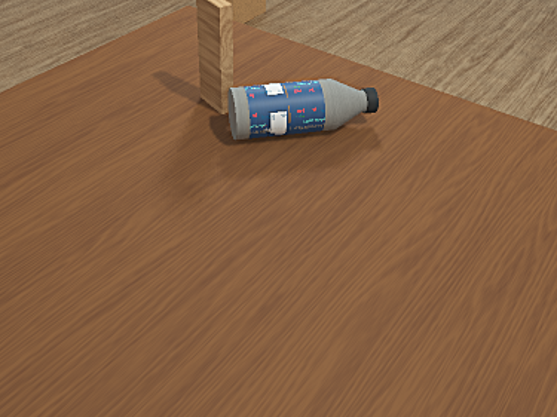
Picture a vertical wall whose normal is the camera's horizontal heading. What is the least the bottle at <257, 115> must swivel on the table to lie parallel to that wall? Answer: 13 deg
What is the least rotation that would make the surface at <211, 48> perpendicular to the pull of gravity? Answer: 90 deg
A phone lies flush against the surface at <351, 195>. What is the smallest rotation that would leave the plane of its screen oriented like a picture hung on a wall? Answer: 90 deg
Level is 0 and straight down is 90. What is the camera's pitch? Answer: 41 deg
